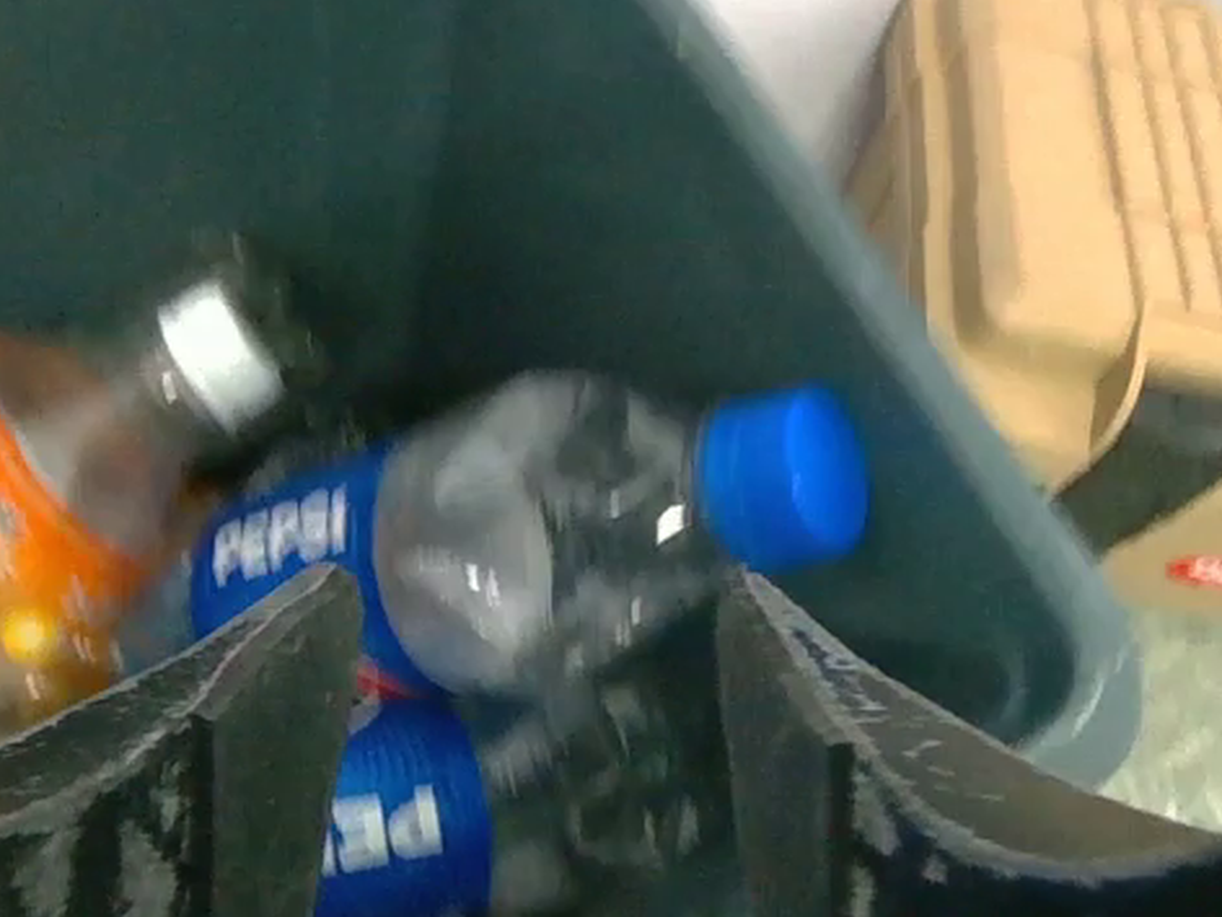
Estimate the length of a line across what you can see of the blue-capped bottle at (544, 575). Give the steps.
True size ~ 6.2 cm
Edge pixels: (470, 404), (588, 675)
Size in pixels = sqrt((588 - 470)**2 + (675 - 404)**2) = 296 px
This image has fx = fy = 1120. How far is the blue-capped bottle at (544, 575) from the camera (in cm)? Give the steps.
Distance = focal length * true size / size in pixels = 1120 * 6.2 / 296 = 23.5 cm
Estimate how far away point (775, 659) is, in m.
0.109
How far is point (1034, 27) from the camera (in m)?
0.465
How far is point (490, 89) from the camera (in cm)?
30.8
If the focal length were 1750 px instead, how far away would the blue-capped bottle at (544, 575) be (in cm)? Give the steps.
Distance = focal length * true size / size in pixels = 1750 * 6.2 / 296 = 36.7 cm
